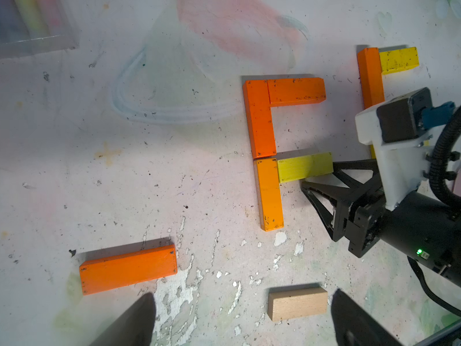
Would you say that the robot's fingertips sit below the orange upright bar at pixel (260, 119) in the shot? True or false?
true
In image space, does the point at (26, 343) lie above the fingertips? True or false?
false
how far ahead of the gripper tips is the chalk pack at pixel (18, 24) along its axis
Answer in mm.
about 152 millimetres
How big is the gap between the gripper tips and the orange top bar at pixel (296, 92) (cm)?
about 24.1 centimetres
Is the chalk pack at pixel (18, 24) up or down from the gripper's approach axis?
up
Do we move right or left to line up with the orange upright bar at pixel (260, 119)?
right
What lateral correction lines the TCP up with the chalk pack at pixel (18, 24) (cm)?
19.9 centimetres to the left
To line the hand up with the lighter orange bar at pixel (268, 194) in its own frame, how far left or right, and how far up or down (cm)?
3.3 centimetres to the right; 3.5 centimetres down
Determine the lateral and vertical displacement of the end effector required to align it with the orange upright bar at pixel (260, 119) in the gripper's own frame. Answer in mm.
21 millimetres to the right; 47 millimetres up
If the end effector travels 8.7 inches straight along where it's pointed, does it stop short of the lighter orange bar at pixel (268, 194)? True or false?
false
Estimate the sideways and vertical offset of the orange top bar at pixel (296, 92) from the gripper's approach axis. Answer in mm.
70 millimetres to the right; 75 millimetres up
